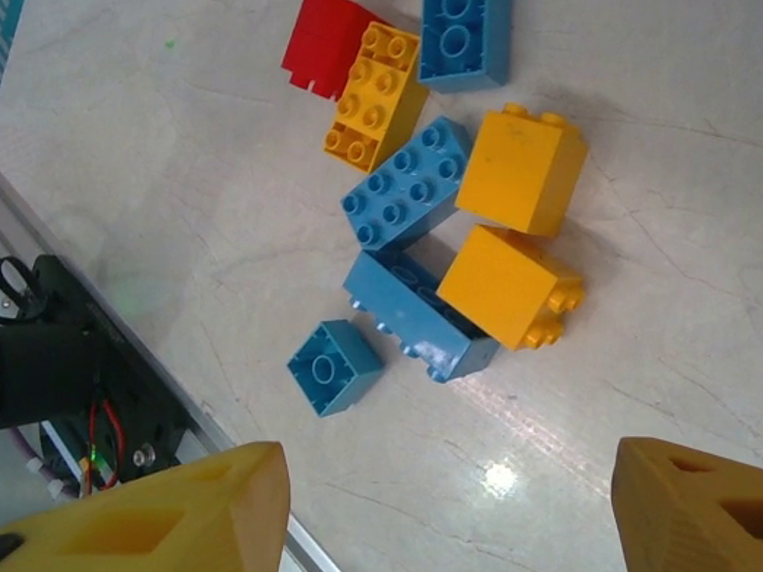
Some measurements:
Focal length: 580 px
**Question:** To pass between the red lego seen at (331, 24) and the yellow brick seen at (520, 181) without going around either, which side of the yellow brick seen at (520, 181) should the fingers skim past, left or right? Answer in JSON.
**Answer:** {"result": "left"}

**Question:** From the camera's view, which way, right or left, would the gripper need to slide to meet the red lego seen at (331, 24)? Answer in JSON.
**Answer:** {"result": "left"}

